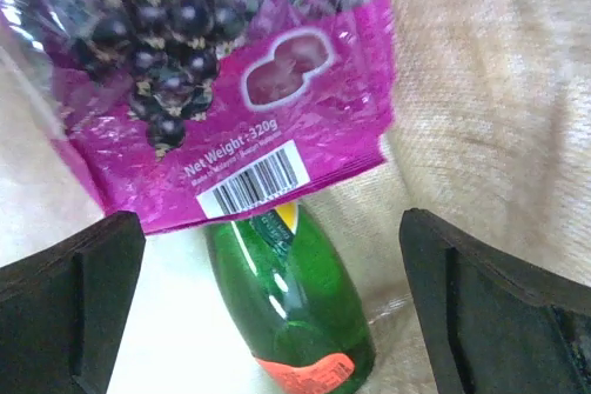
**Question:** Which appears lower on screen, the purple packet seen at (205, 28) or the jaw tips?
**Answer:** The jaw tips.

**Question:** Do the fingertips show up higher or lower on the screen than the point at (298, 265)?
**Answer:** Higher.

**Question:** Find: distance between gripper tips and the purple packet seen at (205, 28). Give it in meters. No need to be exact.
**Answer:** 0.07 meters.

